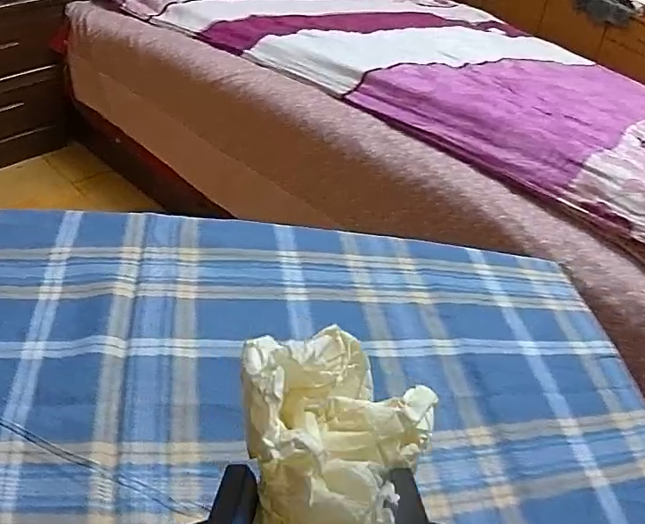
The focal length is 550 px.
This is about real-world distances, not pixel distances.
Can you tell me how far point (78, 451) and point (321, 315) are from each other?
0.165 metres

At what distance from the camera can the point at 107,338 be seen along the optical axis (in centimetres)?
28.1

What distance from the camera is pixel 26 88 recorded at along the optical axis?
55.34 inches

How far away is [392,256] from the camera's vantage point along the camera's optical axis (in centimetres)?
40.2

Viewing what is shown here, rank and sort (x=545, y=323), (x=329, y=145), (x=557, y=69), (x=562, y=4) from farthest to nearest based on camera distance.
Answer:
(x=562, y=4) → (x=557, y=69) → (x=329, y=145) → (x=545, y=323)

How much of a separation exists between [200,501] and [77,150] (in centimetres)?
162.7

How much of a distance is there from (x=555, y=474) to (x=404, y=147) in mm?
672

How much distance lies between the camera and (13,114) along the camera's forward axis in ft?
4.647

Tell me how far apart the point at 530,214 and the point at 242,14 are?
3.086 ft

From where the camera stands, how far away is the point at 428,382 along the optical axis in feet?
0.994

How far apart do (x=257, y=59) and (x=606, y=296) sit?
810 millimetres

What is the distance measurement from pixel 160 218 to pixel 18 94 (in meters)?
1.365

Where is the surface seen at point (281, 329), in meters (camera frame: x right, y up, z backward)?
(-0.024, -0.039, -0.316)

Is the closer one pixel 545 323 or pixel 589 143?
pixel 545 323

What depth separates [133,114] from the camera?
1.300 metres

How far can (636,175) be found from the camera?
75.1 cm

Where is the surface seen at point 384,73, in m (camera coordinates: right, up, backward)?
(0.115, 0.359, -0.992)

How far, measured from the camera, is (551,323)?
378mm

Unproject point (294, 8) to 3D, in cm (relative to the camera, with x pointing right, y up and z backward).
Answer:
(-8.0, 73.6, -146.3)

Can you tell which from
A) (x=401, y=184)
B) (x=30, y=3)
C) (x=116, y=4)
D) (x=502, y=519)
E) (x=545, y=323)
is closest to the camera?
(x=502, y=519)

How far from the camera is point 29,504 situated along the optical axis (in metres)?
0.194

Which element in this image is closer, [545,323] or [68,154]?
[545,323]

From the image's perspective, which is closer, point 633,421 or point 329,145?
point 633,421
